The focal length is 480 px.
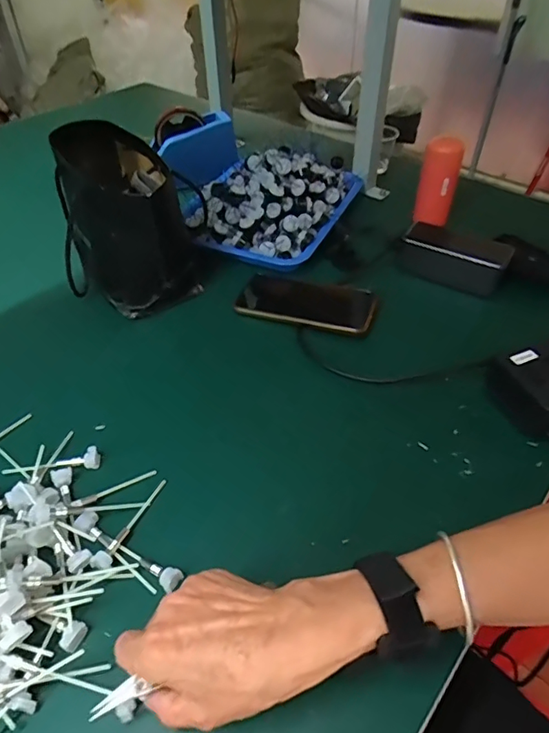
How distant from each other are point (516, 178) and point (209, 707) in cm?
252.2

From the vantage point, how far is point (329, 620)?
267 millimetres

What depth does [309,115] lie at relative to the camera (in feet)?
6.61

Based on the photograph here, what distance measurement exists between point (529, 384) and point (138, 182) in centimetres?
48.7

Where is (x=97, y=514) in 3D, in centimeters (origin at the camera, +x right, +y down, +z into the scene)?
(-14.7, 12.3, 40.1)

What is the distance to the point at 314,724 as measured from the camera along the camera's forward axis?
306 mm

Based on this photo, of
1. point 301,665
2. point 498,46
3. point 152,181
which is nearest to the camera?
point 301,665

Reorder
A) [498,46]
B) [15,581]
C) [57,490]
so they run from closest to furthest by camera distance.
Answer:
[15,581] < [57,490] < [498,46]

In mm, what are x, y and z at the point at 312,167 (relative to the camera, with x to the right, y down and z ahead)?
(56, -294, 717)

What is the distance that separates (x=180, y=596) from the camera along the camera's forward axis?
29.5 centimetres

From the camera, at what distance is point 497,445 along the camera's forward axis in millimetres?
454

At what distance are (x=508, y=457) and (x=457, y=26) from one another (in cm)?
228.3

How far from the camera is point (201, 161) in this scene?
2.940ft

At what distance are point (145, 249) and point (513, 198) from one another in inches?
23.94

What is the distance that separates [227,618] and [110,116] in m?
1.28

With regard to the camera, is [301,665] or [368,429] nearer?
[301,665]

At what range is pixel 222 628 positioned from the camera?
27.3 cm

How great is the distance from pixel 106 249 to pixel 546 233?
28.82 inches

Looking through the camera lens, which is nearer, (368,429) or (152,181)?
(368,429)

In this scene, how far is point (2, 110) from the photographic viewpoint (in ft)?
7.71

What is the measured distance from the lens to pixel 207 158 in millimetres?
887

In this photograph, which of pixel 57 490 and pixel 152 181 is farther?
pixel 152 181

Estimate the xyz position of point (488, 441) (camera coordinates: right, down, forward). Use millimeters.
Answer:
(202, 71, 457)
